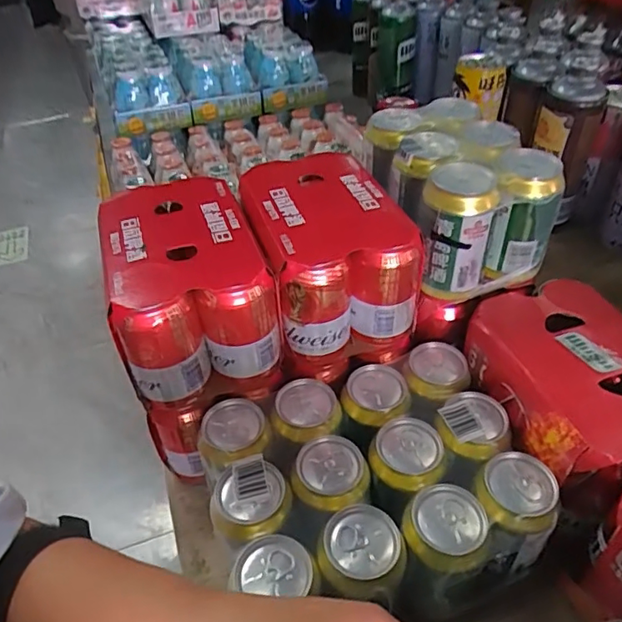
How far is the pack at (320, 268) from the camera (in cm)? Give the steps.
Opposite edges: (313, 154), (370, 362)
True size: about 21.7 cm
Size in pixels = sqrt((370 - 313)^2 + (362 - 154)^2) = 216 px
Focal length: about 540 px
Distance = focal length * true size / size in pixels = 540 * 21.7 / 216 = 54.2 cm
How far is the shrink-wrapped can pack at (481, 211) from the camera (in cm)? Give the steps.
Opposite edges: (474, 121), (474, 298)
True size: about 17.6 cm
Size in pixels = 298 - 121 = 177 px
Distance = focal length * true size / size in pixels = 540 * 17.6 / 177 = 53.7 cm
